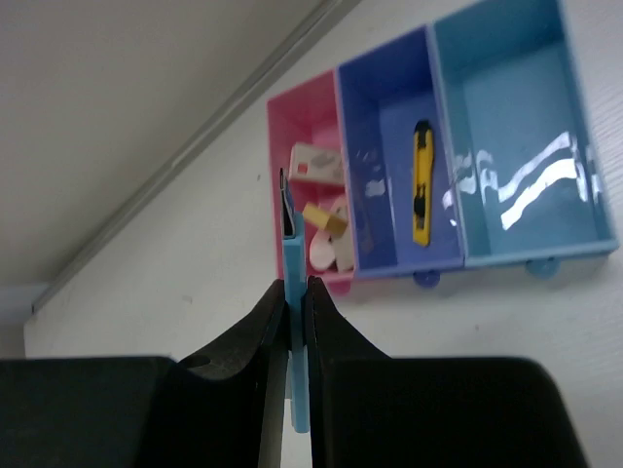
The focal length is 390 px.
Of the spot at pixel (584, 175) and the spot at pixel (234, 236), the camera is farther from the spot at pixel (234, 236).
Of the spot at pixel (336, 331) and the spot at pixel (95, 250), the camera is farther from the spot at pixel (95, 250).
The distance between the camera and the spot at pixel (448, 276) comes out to 30 centimetres.
